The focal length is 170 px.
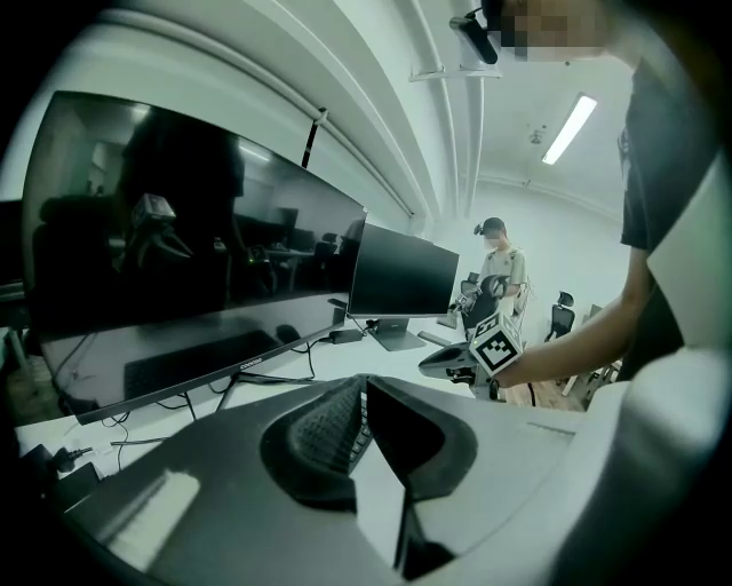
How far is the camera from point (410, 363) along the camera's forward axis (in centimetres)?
57.8

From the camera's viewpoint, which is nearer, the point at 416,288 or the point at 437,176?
the point at 416,288

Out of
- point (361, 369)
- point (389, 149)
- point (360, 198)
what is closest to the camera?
point (361, 369)

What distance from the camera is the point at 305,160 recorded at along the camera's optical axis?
684 mm

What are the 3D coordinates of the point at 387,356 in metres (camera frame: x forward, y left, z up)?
(0.601, -0.075, -0.236)

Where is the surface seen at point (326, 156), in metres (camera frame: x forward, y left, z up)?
(0.774, 0.214, 0.724)

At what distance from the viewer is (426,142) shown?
3.720ft

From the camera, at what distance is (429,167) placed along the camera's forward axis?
1.365 meters

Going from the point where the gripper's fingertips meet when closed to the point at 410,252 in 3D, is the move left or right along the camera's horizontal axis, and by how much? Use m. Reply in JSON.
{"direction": "right", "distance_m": 0.158}

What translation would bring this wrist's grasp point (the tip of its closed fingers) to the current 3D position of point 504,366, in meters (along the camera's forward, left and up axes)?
(0.111, -0.214, -0.068)

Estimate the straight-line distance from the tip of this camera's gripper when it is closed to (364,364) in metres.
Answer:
0.456

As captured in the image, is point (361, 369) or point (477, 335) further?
point (361, 369)

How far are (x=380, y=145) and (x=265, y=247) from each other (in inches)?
42.31

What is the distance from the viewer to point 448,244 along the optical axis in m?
2.835

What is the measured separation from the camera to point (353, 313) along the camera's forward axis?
586 millimetres

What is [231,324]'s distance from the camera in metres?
0.227

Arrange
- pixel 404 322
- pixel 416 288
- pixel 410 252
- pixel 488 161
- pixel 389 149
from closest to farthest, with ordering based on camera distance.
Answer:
pixel 410 252 → pixel 416 288 → pixel 404 322 → pixel 389 149 → pixel 488 161

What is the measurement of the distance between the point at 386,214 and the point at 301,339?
1458mm

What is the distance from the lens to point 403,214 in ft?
6.260

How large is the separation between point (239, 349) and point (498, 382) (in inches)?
17.93

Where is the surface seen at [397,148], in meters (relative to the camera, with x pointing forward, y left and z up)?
(0.987, -0.214, 0.995)

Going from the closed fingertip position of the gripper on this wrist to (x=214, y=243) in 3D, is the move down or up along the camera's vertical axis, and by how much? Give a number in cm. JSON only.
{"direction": "up", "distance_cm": 11.6}

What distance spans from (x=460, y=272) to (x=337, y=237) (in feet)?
9.540

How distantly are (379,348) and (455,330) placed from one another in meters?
0.647

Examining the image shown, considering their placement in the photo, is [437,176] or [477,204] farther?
[477,204]

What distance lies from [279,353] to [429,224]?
2629 millimetres

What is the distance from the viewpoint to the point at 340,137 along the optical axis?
773mm
